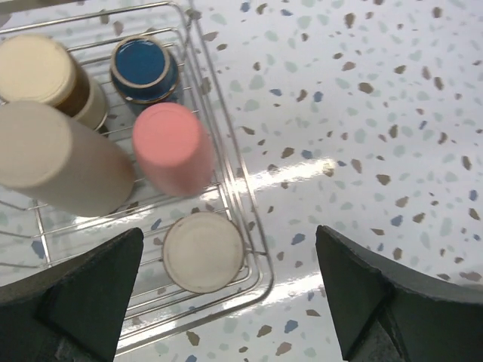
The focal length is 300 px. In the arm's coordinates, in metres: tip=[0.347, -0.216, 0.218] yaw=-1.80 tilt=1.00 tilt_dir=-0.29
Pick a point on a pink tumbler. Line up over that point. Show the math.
Pink tumbler: at (171, 143)
Going straight down, the gripper lands at: (223, 230)
Gap right in the picture ≈ -0.042 m
Gap up in the picture ≈ 0.065 m
Picture right, in the arm's axes = (cos(yaw), sin(yaw)) = (cos(-1.80), sin(-1.80)) = (-0.227, -0.974)
Picture up, in the arm's axes = (-sin(yaw), cos(yaw)) = (0.974, -0.227)
Move = gap right × picture right + gap up × picture up = -0.042 × (-0.227, -0.974) + 0.065 × (0.974, -0.227) = (0.073, 0.026) m
New position = tip + move = (0.347, -0.216) + (0.073, 0.026) = (0.420, -0.190) m
Length of the move = √(0.073² + 0.026²) = 0.077 m
Lined up already (within 0.02 m)? 0.077 ≥ 0.02, so no
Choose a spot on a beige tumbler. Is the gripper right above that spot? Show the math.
Beige tumbler: at (57, 162)
Going straight down, the gripper lands at: (223, 230)
Gap right in the picture ≈ -0.111 m
Gap up in the picture ≈ 0.044 m
Picture right, in the arm's axes = (cos(yaw), sin(yaw)) = (cos(-1.80), sin(-1.80)) = (-0.227, -0.974)
Picture up, in the arm's axes = (-sin(yaw), cos(yaw)) = (0.974, -0.227)
Move = gap right × picture right + gap up × picture up = -0.111 × (-0.227, -0.974) + 0.044 × (0.974, -0.227) = (0.068, 0.098) m
New position = tip + move = (0.347, -0.216) + (0.068, 0.098) = (0.415, -0.118) m
Length of the move = √(0.068² + 0.098²) = 0.119 m
Lined up (within 0.02 m)? 0.119 ≥ 0.02, so no
